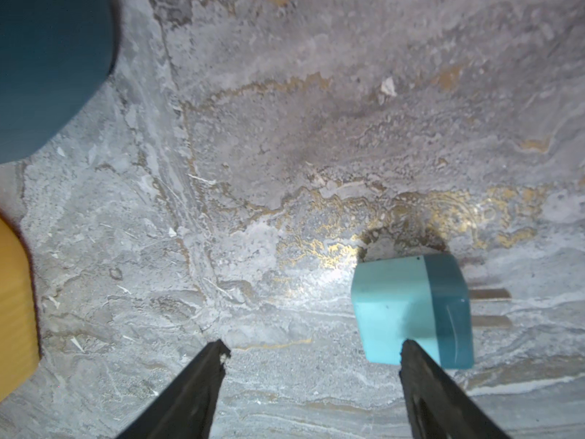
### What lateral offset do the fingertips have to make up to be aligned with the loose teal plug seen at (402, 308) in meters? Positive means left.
-0.034

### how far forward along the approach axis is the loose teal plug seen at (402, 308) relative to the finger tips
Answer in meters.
0.012

